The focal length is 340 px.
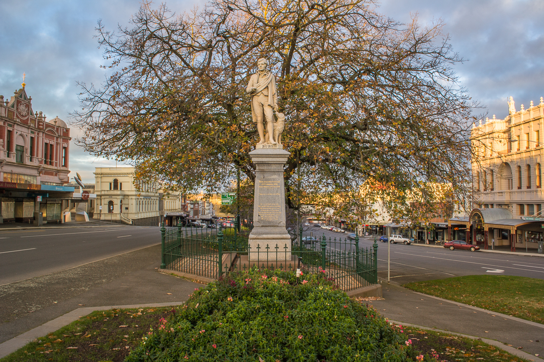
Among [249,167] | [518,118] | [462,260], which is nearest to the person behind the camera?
[249,167]

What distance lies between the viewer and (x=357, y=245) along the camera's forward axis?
909 centimetres

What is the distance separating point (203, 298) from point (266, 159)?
5.23 meters

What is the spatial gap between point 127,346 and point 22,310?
3031mm

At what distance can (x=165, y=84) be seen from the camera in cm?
1266

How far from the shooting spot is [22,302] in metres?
6.44

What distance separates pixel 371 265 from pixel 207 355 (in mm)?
7328

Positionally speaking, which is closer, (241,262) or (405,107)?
(241,262)

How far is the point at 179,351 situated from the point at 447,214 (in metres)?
10.5

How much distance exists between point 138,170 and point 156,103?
2851mm

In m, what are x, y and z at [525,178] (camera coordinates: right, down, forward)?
(26.90, -0.26, 35.66)

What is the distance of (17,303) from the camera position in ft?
20.8

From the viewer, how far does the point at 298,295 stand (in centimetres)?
394

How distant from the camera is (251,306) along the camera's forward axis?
3.72 metres

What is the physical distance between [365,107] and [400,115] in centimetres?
151

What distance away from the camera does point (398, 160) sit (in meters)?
12.1

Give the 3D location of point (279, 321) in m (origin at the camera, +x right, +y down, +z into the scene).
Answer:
(0.08, 1.48, 3.55)

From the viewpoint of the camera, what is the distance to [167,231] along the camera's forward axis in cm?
1052

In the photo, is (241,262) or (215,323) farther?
(241,262)

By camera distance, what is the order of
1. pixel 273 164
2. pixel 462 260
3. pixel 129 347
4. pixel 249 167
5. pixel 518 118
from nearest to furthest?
1. pixel 129 347
2. pixel 273 164
3. pixel 249 167
4. pixel 462 260
5. pixel 518 118

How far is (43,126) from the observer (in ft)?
134

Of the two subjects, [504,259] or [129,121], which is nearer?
[129,121]

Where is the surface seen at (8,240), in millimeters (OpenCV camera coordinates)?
(-12679, 2867, 16172)
